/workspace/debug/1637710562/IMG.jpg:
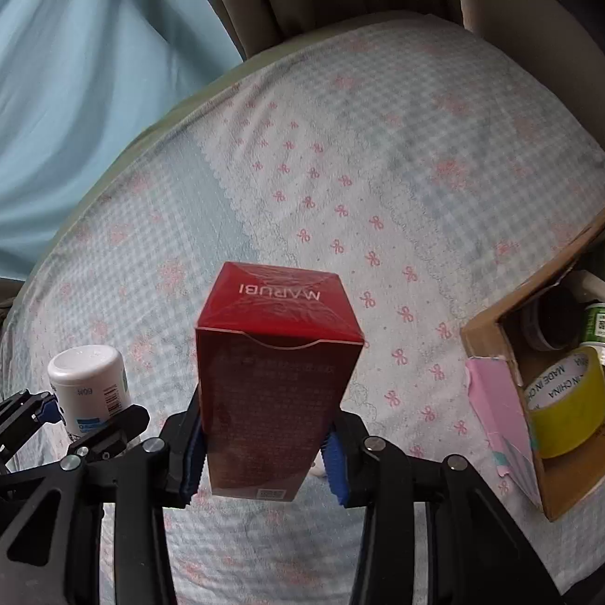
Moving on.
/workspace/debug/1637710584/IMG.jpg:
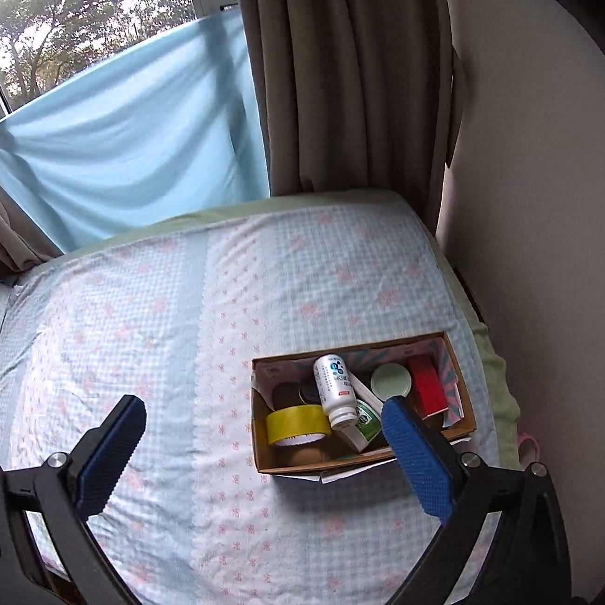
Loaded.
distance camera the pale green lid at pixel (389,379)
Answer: 42.5 cm
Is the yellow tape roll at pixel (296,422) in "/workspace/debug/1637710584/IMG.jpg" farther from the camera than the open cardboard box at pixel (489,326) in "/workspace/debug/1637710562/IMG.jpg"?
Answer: yes
